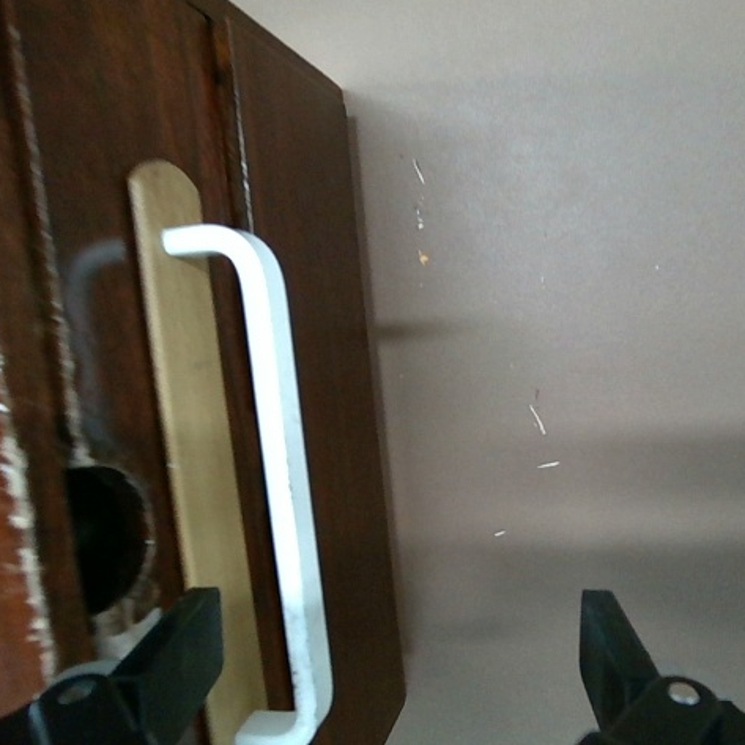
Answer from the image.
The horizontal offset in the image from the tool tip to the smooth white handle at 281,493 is 36 millimetres left.
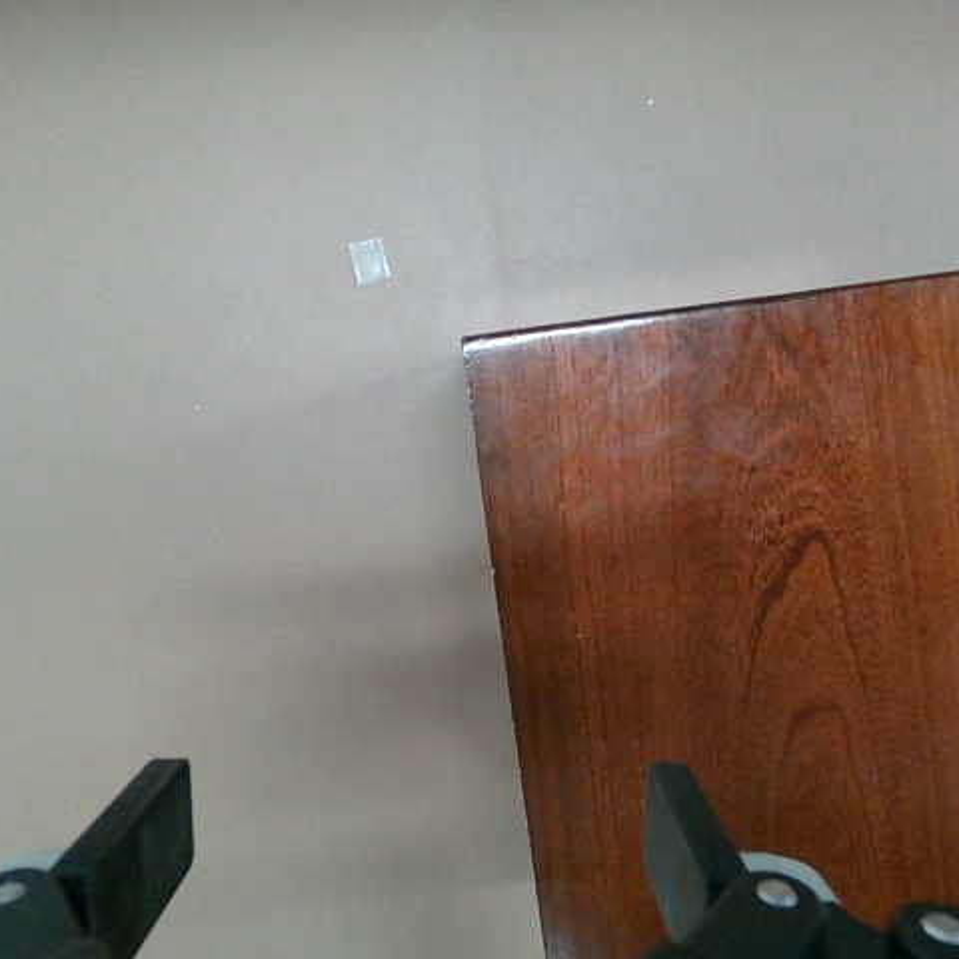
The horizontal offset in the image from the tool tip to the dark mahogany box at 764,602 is 154 millimetres right.
